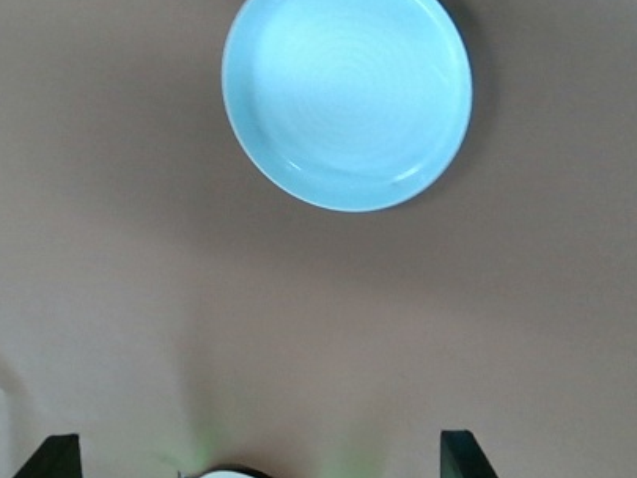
Looking at the image, how far left or right of the fingertips is the plate at pixel (348,82)?
Right: 1.9 inches.
My hand camera: how far up or down to the plate at pixel (348,82) from my aim?
Up: 5.0 inches.
In the approach direction, what's the distance between the fingertips and the plate at pixel (348,82)?
11.7 inches.
